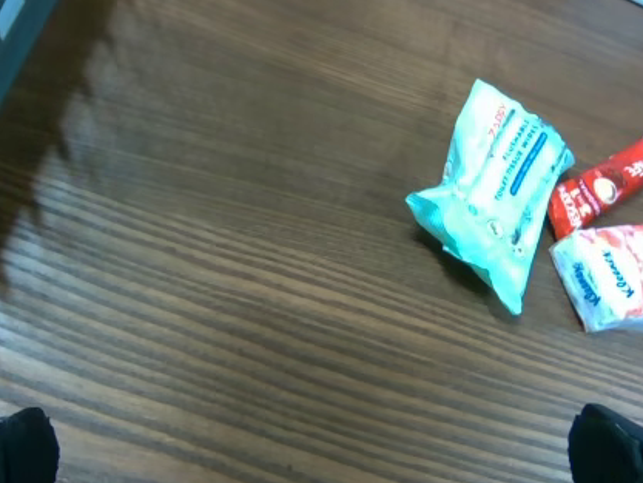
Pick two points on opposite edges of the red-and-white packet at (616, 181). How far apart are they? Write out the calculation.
Physical size ≈ 2.6 cm
Edges: (605, 163), (626, 197)
Size in pixels = √((626 - 605)² + (197 - 163)²) = 40 px
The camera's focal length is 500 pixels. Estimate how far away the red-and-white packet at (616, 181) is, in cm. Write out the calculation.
Depth = focal length · physical size / size in pixels = 500 · 2.6 / 40 = 32.5 cm
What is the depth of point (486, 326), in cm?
26.9
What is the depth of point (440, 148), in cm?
31.1
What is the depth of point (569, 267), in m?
0.28
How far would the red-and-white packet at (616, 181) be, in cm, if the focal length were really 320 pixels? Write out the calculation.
Depth = focal length · physical size / size in pixels = 320 · 2.6 / 40 = 20.8 cm
